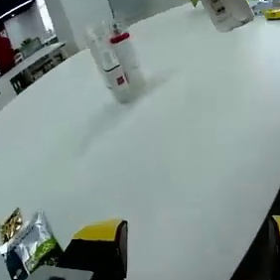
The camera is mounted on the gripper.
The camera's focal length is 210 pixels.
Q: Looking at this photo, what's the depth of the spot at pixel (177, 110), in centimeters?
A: 34.9 cm
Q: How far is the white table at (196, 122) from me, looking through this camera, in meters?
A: 0.308 m
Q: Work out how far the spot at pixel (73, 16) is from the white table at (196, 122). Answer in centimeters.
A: 283.2 cm
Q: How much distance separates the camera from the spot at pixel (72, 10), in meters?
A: 2.346 m
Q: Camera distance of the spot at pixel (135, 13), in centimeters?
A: 310.2 cm
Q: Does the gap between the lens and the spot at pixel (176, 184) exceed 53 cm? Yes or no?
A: No
